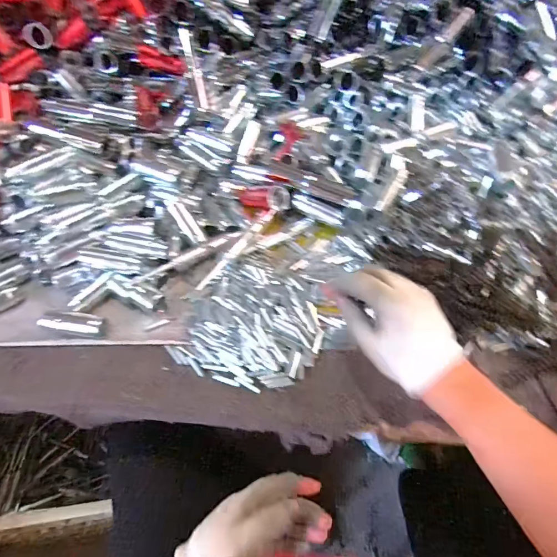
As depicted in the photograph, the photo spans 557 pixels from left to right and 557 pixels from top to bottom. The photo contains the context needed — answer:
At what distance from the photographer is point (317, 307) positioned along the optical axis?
43.9 cm

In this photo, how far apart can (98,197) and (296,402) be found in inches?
14.28

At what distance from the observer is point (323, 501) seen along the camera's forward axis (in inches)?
33.62

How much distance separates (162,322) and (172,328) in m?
0.02

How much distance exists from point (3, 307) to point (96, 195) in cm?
17.4

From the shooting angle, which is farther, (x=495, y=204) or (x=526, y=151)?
(x=526, y=151)

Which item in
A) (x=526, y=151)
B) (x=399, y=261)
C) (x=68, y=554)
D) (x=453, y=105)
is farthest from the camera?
(x=68, y=554)

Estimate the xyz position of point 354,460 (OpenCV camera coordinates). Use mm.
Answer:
(178, 427, 889)

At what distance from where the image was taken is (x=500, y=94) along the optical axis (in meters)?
0.57

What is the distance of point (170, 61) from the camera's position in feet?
1.90

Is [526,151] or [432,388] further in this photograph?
[526,151]

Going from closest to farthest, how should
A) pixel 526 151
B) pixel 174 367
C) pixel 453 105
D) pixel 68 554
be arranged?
pixel 174 367
pixel 526 151
pixel 453 105
pixel 68 554

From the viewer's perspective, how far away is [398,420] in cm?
37.2

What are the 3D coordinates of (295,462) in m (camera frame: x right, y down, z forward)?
(0.040, 0.440, 0.901)

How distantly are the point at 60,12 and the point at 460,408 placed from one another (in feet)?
2.49

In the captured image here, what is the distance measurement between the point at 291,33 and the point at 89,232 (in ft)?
1.43

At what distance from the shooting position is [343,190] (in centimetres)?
50.3

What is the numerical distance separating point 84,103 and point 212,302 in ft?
1.32

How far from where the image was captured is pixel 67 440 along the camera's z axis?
0.76m

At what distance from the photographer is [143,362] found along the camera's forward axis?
0.41 m

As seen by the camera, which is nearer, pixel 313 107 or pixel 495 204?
pixel 495 204

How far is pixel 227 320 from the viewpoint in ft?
1.40

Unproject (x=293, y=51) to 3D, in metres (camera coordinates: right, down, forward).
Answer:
(0.024, -0.362, 0.604)
